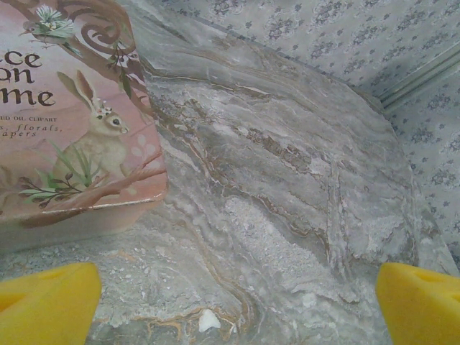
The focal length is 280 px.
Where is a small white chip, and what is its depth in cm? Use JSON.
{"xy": [209, 319], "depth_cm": 25.2}
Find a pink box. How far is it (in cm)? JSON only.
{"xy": [72, 129], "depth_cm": 16.7}
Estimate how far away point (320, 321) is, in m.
0.318
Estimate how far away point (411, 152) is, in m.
0.689
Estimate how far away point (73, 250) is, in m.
0.215
